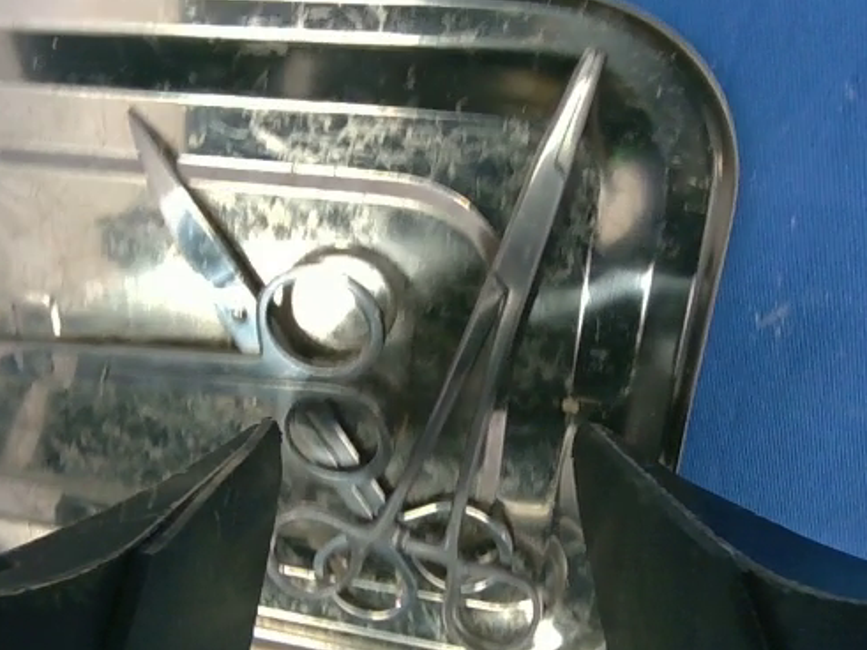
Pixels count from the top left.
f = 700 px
L/R offset to the metal tray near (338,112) from the tips?

0.7 in to the left

